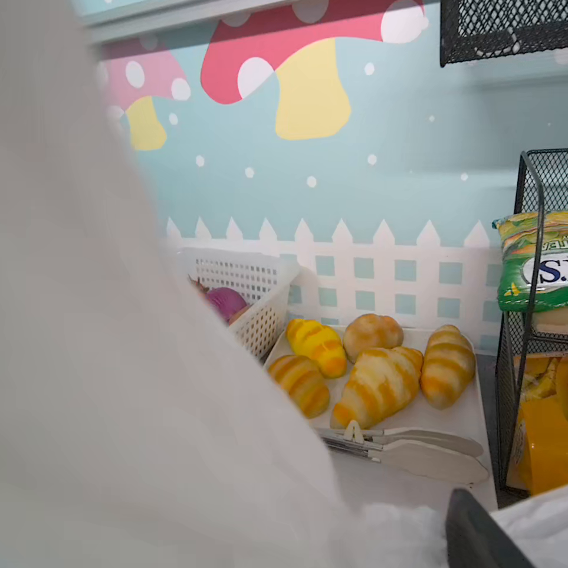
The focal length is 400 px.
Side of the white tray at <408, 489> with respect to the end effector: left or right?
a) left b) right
b
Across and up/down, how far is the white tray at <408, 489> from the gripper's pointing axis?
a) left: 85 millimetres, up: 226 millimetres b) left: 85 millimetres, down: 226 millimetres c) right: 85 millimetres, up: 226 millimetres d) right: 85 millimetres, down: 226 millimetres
d
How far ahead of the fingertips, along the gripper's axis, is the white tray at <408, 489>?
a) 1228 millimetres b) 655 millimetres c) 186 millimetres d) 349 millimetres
c
